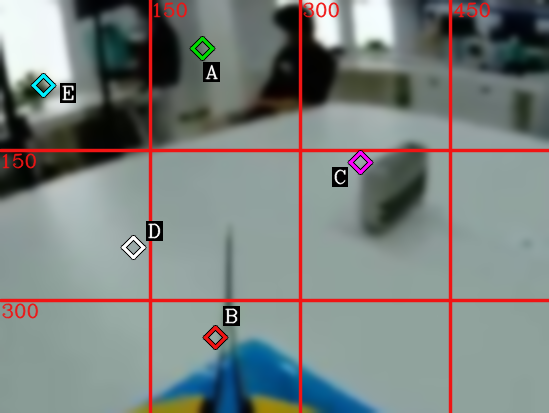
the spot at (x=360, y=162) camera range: 58.6 centimeters.
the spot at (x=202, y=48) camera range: 385.4 centimeters.
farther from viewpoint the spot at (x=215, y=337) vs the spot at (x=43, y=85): The spot at (x=43, y=85).
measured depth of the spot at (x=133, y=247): 37.5 centimeters.
